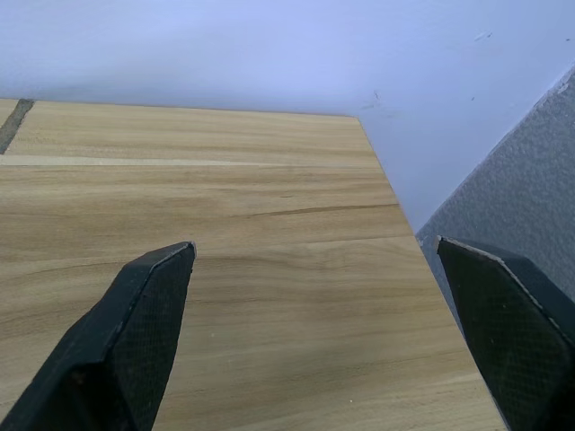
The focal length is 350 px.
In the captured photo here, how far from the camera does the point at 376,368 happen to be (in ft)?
0.522

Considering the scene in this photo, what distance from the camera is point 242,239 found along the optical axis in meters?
0.188

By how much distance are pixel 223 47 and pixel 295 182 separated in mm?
114

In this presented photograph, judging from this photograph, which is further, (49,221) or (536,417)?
(49,221)

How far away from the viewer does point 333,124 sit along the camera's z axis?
28.3cm

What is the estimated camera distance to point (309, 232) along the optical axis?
0.204 metres

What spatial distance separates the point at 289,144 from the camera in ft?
0.823

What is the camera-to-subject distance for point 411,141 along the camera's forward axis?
39.5cm

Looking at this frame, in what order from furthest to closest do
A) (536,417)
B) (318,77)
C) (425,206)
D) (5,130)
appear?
(425,206)
(318,77)
(5,130)
(536,417)

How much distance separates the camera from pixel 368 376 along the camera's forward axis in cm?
15.6

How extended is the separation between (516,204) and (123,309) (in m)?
0.457

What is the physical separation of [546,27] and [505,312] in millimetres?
361

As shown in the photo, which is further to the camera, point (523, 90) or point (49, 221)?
point (523, 90)

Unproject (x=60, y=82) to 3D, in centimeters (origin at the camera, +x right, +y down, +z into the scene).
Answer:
(-15.9, -9.0, 24.2)

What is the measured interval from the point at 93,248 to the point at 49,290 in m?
0.025

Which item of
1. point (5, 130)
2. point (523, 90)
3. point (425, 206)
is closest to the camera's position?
point (5, 130)

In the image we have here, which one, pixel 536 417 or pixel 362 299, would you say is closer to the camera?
pixel 536 417

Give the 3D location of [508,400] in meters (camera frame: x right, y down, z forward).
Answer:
(0.045, 0.039, 0.071)

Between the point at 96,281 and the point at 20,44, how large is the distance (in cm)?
17.3

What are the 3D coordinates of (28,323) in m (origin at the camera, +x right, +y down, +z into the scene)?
(-0.103, 0.045, 0.138)

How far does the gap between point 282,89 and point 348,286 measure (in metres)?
0.180

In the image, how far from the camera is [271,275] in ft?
0.585

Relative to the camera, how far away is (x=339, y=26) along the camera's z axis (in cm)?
26.0
